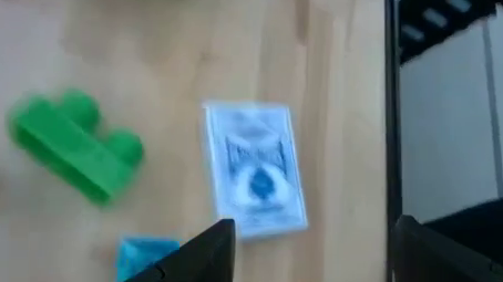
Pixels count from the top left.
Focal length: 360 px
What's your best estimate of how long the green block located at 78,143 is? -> roughly 6.3 centimeters
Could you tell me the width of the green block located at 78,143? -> roughly 4.1 centimeters
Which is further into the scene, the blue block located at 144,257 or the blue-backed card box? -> the blue-backed card box
